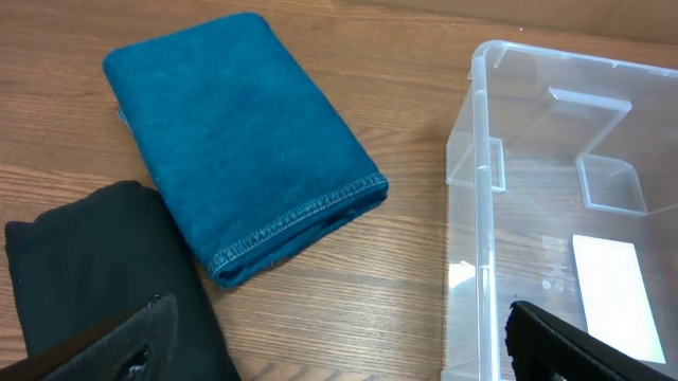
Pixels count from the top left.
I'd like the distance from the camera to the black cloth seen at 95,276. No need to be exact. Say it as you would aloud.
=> Twenty-nine centimetres
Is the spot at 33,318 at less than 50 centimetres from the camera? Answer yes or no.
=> Yes
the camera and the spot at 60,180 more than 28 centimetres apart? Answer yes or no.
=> Yes
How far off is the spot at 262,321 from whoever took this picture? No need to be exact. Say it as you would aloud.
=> Thirty-three centimetres
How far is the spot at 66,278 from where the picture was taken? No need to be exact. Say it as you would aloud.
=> Twenty-nine centimetres
